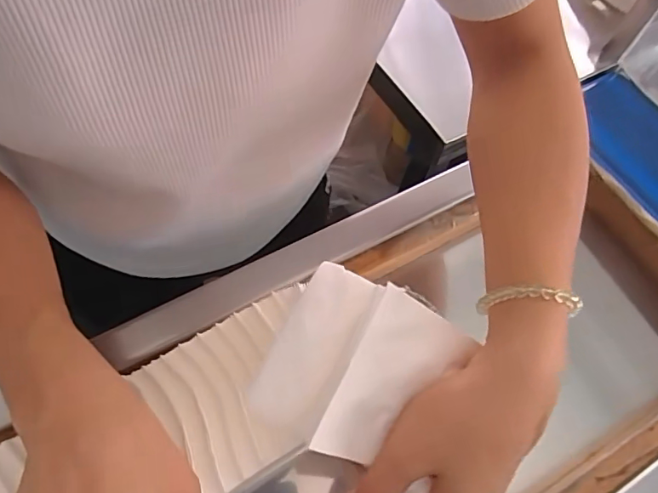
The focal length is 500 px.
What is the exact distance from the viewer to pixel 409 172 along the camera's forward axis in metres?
0.734

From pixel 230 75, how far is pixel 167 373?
0.615 ft

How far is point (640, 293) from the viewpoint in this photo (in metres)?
0.513

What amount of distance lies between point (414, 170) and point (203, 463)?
1.756 ft

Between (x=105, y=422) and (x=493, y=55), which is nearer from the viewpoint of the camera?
(x=105, y=422)

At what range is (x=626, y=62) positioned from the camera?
2.252 feet

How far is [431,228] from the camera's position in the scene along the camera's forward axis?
459 mm

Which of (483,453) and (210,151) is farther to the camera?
(210,151)

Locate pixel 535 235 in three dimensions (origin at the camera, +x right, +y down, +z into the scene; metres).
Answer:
(0.121, -0.006, 0.294)

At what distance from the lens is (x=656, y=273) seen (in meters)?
0.485

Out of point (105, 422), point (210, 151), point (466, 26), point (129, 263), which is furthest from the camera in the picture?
point (129, 263)

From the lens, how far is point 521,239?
0.299 m

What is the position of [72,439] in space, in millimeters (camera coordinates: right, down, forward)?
(-118, 89, 226)

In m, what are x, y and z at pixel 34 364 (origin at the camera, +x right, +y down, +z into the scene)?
(-0.145, 0.058, 0.242)

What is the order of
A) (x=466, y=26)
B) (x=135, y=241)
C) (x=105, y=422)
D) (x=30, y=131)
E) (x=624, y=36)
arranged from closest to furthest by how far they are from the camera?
(x=105, y=422), (x=30, y=131), (x=466, y=26), (x=135, y=241), (x=624, y=36)

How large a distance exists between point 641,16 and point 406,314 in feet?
1.954

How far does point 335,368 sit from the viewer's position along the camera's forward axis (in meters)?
0.272

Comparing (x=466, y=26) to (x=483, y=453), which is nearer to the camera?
(x=483, y=453)

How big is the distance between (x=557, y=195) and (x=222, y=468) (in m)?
0.255

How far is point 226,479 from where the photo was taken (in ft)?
0.944

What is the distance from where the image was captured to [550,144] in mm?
303

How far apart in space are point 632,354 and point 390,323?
46.0 cm

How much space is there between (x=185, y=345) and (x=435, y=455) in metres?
0.168
